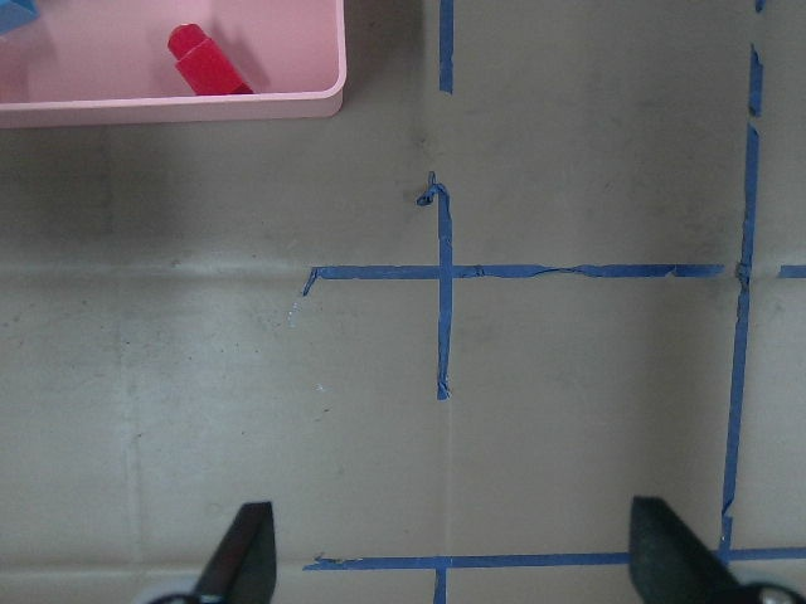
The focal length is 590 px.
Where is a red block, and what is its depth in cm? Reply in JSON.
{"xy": [203, 63], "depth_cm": 39.8}
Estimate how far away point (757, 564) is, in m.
0.49
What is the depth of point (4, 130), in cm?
43.0
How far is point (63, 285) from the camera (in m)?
0.45
